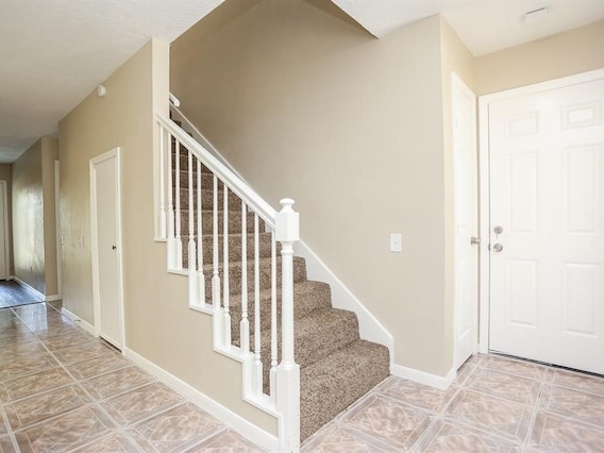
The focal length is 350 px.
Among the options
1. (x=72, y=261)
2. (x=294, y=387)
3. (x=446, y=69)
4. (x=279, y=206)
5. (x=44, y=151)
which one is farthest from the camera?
(x=44, y=151)

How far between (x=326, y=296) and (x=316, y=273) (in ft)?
0.72

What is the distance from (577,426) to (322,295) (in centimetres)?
166

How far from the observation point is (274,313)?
176 centimetres

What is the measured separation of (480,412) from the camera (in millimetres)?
2068

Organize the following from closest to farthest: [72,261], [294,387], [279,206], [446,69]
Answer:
[294,387] < [446,69] < [279,206] < [72,261]

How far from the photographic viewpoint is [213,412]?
207cm

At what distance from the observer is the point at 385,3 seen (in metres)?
2.15

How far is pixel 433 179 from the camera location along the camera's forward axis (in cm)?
231

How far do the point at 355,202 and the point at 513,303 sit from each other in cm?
150

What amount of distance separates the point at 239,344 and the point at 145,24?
2.23 metres

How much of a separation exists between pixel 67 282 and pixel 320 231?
3418 millimetres

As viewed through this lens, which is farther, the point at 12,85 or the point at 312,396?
the point at 12,85

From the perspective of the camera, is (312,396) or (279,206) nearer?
(312,396)

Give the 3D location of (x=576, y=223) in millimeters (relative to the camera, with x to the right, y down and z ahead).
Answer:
(1954, -19, 2544)

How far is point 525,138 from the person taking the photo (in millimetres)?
2727

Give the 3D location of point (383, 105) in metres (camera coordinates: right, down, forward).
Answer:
(0.58, -0.86, 2.53)

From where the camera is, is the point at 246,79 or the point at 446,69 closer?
the point at 446,69

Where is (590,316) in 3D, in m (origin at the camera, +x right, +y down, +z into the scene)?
(2.03, 0.63, 2.52)

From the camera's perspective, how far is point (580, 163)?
99.4 inches

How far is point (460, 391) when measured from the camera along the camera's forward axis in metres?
2.30

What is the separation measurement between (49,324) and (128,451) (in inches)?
118

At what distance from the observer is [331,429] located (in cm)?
190
